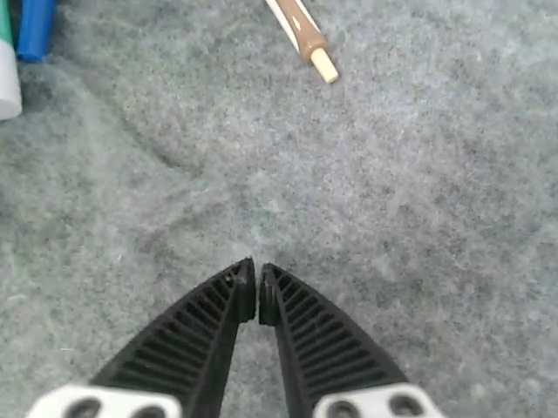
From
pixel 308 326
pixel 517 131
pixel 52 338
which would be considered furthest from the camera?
pixel 517 131

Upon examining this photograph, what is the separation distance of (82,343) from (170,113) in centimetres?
8.8

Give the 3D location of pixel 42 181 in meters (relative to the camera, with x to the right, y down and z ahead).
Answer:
(-0.087, -0.010, 0.139)

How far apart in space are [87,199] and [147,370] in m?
0.079

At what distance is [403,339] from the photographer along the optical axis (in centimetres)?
14.2

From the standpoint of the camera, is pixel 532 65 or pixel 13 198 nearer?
pixel 13 198

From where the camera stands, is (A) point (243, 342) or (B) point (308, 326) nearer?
(B) point (308, 326)

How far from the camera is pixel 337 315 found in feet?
0.332

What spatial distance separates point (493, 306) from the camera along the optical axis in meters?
0.148

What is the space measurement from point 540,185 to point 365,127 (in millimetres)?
73

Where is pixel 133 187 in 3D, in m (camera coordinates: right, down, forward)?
(-0.055, -0.008, 0.140)

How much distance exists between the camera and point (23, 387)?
13.2 cm

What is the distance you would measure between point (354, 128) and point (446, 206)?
4.7 cm

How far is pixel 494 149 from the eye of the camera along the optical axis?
0.514 ft

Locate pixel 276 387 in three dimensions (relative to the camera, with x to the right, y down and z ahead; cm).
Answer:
(-0.4, 6.2, 13.8)

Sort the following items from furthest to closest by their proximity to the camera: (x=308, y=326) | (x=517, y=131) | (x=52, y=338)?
(x=517, y=131) > (x=52, y=338) > (x=308, y=326)

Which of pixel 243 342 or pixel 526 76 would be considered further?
pixel 526 76

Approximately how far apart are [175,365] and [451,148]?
0.127 meters

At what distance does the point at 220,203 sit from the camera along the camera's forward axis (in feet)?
0.474

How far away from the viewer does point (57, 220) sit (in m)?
0.139

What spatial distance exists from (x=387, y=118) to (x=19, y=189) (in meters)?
0.138

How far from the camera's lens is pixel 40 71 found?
0.144m

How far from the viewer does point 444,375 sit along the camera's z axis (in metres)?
0.141
